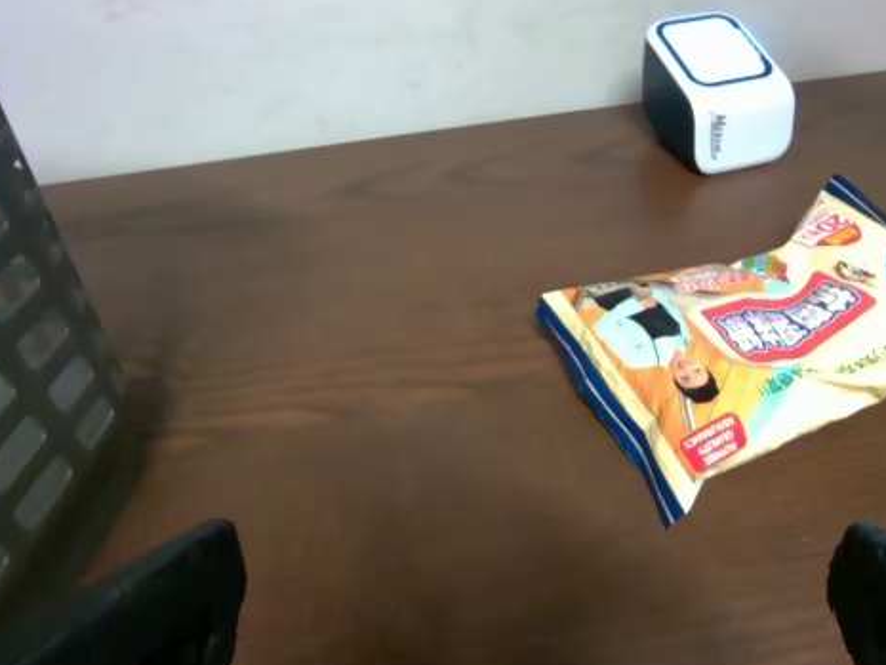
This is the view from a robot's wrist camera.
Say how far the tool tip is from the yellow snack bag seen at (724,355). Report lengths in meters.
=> 0.223 m in a straight line.
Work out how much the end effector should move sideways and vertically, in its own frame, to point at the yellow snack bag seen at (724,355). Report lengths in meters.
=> Go 0.093 m right and 0.066 m down.
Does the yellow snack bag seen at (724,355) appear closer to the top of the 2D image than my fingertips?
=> Yes.
